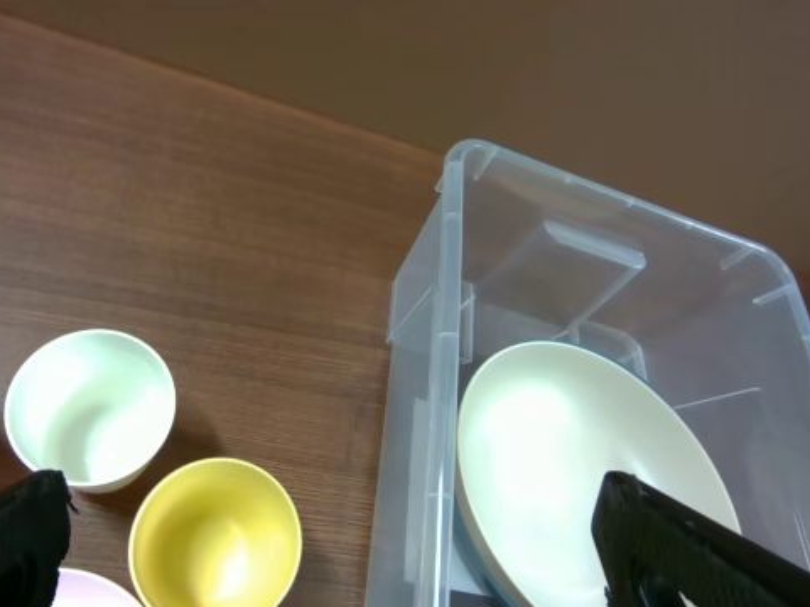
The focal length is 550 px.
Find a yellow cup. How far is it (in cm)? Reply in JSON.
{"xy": [216, 528], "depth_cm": 31.5}
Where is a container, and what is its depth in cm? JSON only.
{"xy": [549, 260], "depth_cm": 41.6}
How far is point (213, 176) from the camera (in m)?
0.451
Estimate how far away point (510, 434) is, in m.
0.403
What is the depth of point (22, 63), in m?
0.449
